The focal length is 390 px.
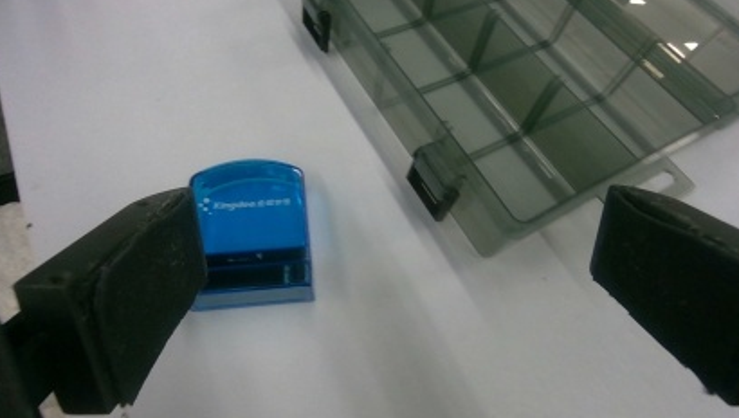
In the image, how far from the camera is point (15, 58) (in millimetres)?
211

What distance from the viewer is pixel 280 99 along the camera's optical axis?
0.683ft

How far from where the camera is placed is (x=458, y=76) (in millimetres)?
224

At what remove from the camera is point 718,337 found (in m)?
0.063

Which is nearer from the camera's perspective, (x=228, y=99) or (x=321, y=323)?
(x=321, y=323)

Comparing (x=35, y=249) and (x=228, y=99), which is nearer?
(x=35, y=249)

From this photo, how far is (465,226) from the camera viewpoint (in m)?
0.174

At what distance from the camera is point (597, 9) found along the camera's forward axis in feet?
0.700

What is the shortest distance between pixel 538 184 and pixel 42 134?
244 mm

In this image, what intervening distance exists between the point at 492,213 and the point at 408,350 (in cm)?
6.3

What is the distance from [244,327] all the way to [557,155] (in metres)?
0.165

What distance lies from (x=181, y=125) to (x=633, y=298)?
0.653ft

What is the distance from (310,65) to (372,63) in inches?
1.97

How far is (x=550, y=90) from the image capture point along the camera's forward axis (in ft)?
0.595

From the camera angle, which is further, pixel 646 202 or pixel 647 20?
pixel 647 20

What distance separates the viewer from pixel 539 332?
162mm

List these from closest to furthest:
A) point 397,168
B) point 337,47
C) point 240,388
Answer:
point 240,388 → point 397,168 → point 337,47

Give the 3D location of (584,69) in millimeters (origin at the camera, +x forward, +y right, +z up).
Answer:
(230, 127, 83)

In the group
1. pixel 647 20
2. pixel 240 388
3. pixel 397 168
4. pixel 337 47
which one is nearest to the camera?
pixel 240 388

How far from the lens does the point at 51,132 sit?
0.190m

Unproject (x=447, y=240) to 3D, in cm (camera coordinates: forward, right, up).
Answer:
(17.7, 3.5, -1.4)

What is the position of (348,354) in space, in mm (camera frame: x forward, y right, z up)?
(153, -8, -57)

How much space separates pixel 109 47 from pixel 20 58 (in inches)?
1.74
